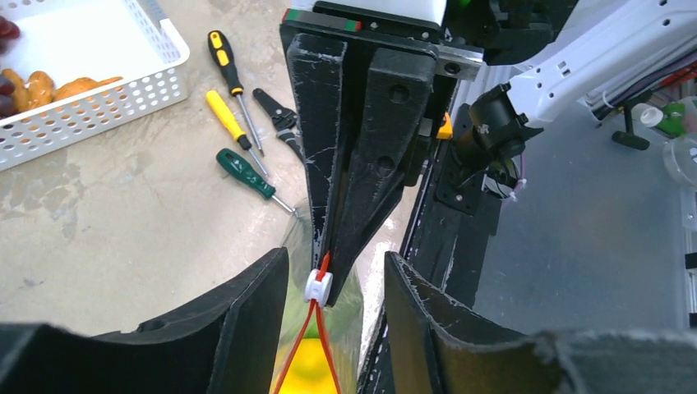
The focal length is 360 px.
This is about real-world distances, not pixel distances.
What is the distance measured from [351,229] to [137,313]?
34.0cm

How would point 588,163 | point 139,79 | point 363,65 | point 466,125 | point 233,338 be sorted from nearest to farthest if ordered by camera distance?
point 233,338
point 363,65
point 139,79
point 466,125
point 588,163

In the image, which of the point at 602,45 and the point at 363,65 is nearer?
the point at 363,65

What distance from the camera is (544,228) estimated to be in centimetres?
57.3

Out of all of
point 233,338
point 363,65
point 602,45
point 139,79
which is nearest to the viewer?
point 233,338

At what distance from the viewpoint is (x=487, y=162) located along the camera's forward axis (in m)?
0.528

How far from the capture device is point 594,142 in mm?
680

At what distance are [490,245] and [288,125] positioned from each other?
1.139 feet

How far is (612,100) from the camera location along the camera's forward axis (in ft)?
2.260

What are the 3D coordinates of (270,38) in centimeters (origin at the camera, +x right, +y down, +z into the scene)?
(-13.2, -25.3, 55.9)

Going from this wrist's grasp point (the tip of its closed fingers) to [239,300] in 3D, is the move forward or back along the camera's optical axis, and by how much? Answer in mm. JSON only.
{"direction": "back", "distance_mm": 59}

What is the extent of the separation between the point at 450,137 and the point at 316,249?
1.506 feet

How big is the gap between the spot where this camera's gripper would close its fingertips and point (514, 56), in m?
0.181

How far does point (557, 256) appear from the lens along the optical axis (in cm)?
56.2

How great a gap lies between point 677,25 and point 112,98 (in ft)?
1.859

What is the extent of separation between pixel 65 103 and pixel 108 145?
8.2 centimetres

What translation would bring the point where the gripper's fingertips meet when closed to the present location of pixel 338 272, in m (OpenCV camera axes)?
(0.000, 0.011, 0.022)

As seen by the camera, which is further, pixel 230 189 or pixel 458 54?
pixel 230 189

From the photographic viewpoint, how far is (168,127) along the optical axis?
0.463 meters

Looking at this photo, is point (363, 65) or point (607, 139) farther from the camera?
point (607, 139)

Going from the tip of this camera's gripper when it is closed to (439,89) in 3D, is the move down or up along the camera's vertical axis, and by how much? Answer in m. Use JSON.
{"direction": "up", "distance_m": 0.074}

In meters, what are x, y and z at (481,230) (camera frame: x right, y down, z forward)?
(0.194, 0.048, 0.536)

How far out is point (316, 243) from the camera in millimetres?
167

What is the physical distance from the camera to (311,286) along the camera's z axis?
166mm

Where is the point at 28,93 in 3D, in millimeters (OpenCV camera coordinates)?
(-377, -122, 408)

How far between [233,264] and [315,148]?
322 millimetres

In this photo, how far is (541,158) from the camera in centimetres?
62.8
